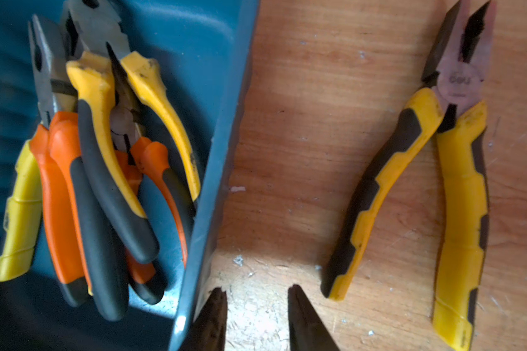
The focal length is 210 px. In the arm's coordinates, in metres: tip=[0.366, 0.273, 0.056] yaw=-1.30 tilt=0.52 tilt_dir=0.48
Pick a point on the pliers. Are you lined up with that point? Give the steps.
Pliers: at (444, 110)
Where the gripper would land: (265, 265)
Offset right in the picture ≈ 0.097 m
Offset up in the picture ≈ 0.085 m
Picture right, in the arm's axes = (cos(yaw), sin(yaw)) = (cos(-1.30), sin(-1.30)) = (0.267, -0.964)
Picture up, in the arm's axes = (-sin(yaw), cos(yaw)) = (0.964, 0.267)
Move = offset right * picture right + offset up * picture up = 0.097 * (0.267, -0.964) + 0.085 * (0.964, 0.267) = (0.108, -0.071) m
New position = tip + move = (0.366, 0.273) + (0.108, -0.071) = (0.474, 0.202) m
Distance to move = sqrt(0.108^2 + (-0.071)^2) = 0.129 m
Lined up (within 0.02 m)? 0.129 >= 0.02, so no
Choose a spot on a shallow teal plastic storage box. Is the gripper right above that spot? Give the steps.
Shallow teal plastic storage box: at (22, 328)
Where the gripper would land: (265, 265)
Offset right in the picture ≈ -0.165 m
Offset up in the picture ≈ -0.045 m
Picture right, in the arm's axes = (cos(yaw), sin(yaw)) = (cos(-1.30), sin(-1.30)) = (0.267, -0.964)
Picture up, in the arm's axes = (-sin(yaw), cos(yaw)) = (0.964, 0.267)
Move = offset right * picture right + offset up * picture up = -0.165 * (0.267, -0.964) + (-0.045) * (0.964, 0.267) = (-0.087, 0.147) m
New position = tip + move = (0.366, 0.273) + (-0.087, 0.147) = (0.279, 0.420) m
Distance to move = sqrt((-0.087)^2 + 0.147^2) = 0.171 m
Lined up (within 0.02 m)? 0.171 >= 0.02, so no
